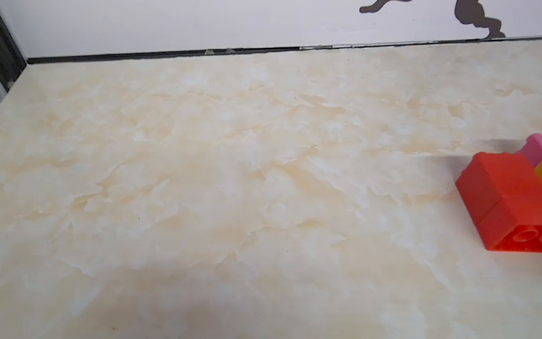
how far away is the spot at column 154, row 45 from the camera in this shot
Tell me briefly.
Along the camera's viewing axis, the spot at column 154, row 45 is 40.7cm out.
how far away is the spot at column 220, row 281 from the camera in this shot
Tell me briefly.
Along the camera's viewing axis, the spot at column 220, row 281 is 20.4cm out.
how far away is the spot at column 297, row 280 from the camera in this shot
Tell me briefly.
Along the camera's viewing axis, the spot at column 297, row 280 is 21.0cm out.
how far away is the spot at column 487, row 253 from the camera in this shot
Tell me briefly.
Along the camera's viewing axis, the spot at column 487, row 253 is 23.5cm out.
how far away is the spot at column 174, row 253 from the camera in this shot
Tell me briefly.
Along the camera's viewing axis, the spot at column 174, row 253 is 21.4cm out.
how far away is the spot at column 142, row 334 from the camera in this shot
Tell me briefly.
Along the camera's viewing axis, the spot at column 142, row 334 is 17.7cm out.
